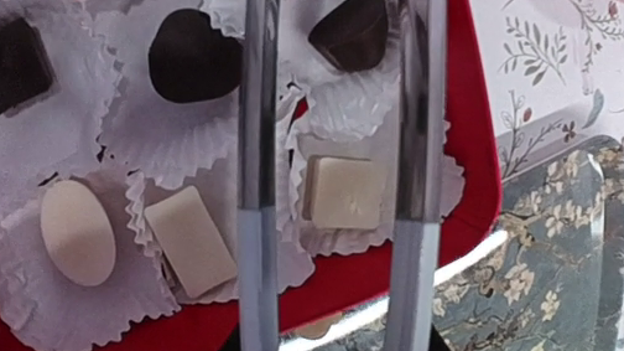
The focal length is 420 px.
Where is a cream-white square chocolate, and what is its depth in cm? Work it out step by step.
Pixel: (344, 186)
Endpoints: (308, 192), (381, 194)
Apparent size = sqrt((381 - 308)^2 + (194 - 192)^2) = 73 px
Real size ≈ 2.9 cm
Depth = focal length * real size / apparent size = 420 * 2.9 / 73 = 16.7 cm
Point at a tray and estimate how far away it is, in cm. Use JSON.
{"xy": [157, 345], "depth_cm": 11.6}
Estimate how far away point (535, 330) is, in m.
0.227
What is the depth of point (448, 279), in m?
0.197
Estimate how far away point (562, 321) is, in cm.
23.7
